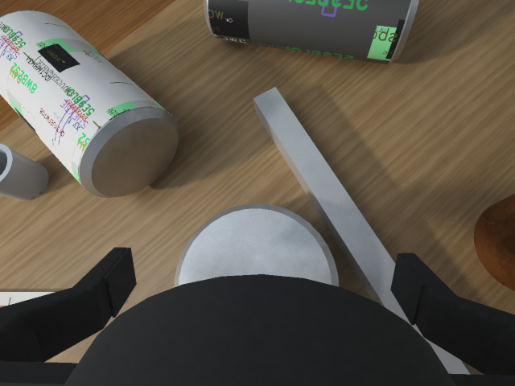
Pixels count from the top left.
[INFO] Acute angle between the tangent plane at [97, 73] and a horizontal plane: 36 deg
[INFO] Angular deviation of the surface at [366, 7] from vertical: 52 deg
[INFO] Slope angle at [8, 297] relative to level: 0 deg
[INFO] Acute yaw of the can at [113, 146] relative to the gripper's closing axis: 42 deg
